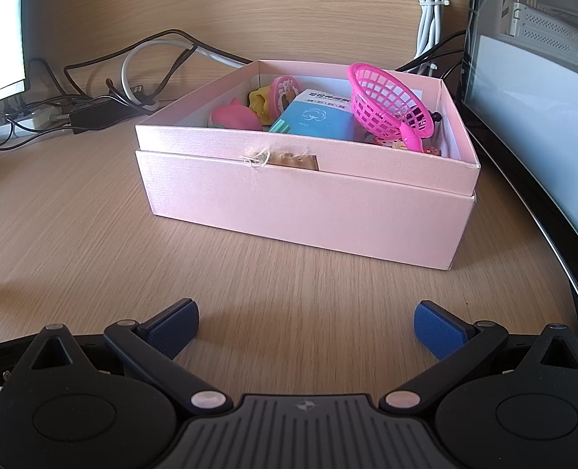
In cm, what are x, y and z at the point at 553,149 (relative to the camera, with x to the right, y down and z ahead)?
(17.6, -5.6, 16.1)

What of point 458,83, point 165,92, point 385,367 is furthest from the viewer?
point 165,92

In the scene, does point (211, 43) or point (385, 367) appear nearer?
point (385, 367)

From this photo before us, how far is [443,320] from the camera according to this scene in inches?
4.04

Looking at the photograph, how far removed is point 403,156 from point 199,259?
12.4 centimetres

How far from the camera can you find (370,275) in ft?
0.57

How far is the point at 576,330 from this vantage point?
127 millimetres

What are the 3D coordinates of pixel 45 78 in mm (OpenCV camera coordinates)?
(-431, -264, 406)

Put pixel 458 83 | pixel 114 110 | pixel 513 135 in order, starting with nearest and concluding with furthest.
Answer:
1. pixel 513 135
2. pixel 458 83
3. pixel 114 110

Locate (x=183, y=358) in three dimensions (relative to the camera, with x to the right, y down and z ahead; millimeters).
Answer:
(-48, 57, 138)

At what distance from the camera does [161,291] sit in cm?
16.8

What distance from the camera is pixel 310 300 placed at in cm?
16.3

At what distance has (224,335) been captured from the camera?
0.15 meters

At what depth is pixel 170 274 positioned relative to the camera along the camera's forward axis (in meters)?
0.18

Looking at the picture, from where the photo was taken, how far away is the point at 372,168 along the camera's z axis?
14.9 centimetres

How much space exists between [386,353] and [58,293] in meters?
0.19

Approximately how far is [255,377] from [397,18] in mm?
403

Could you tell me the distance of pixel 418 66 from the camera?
0.33m

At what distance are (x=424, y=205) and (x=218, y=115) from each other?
0.17 metres

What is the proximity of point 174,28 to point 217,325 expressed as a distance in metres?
0.40

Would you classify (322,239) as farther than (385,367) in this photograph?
Yes

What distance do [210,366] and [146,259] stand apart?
0.09m

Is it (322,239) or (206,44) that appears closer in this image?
(322,239)
